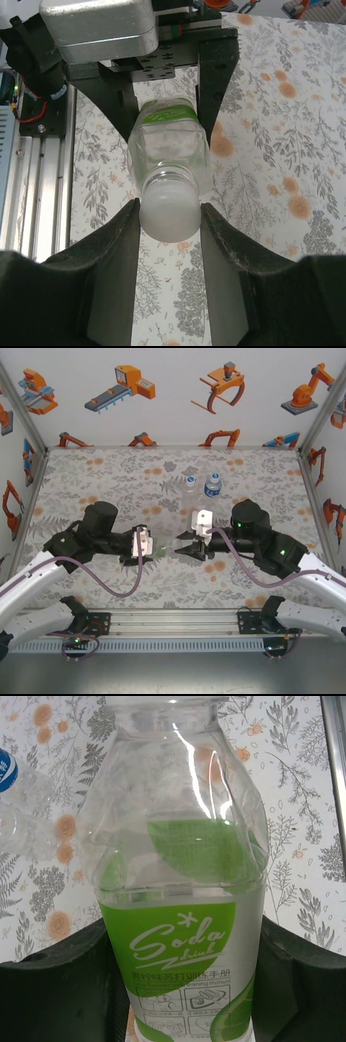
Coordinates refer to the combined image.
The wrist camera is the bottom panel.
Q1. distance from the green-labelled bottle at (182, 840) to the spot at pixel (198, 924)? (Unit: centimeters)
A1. I get 2.4 cm.

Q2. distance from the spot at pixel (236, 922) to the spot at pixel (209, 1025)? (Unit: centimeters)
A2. I get 4.8 cm.

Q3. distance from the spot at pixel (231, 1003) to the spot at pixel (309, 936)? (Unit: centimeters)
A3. I get 24.2 cm.

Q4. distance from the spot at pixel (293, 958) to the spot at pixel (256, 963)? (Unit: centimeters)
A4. I get 3.1 cm.

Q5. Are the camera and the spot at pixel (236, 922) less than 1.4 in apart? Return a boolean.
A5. False

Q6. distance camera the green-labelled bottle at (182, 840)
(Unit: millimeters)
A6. Depth: 77 mm.

